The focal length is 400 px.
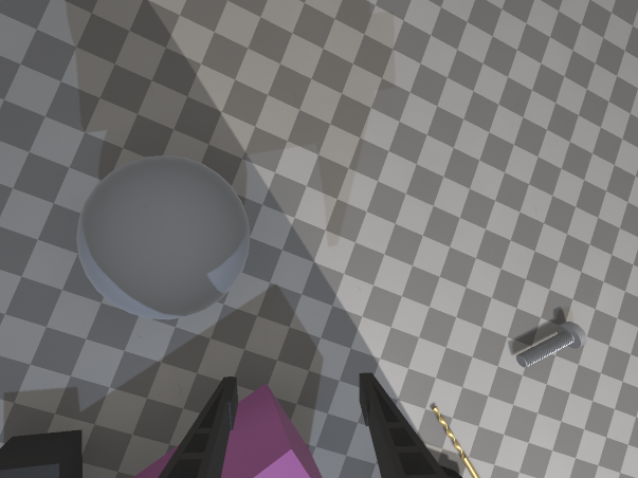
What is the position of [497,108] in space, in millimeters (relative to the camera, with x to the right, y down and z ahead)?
(106, -78, 243)

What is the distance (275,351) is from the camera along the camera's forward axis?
0.21 m

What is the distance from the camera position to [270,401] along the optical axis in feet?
0.60

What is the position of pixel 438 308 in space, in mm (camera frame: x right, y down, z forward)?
(68, 39, 233)

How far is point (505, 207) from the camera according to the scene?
0.802 feet

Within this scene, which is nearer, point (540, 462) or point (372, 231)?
point (372, 231)

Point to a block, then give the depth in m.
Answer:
(35, 462), 0.155 m

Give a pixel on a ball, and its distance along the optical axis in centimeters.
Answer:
(163, 237), 13.0 centimeters

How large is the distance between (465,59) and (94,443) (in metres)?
0.28

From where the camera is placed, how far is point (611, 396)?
0.869 feet

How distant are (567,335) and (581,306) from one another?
2.7cm

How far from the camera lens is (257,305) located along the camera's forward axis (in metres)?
0.20

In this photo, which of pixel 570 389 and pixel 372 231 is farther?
pixel 570 389

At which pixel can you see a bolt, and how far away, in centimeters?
[554,343], 24.1 centimeters

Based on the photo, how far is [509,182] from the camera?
24.5 centimetres

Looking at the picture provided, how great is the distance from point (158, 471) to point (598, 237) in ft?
0.93

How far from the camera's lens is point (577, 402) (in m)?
0.26

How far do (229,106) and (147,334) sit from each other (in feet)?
0.40

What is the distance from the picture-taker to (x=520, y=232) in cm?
24.7
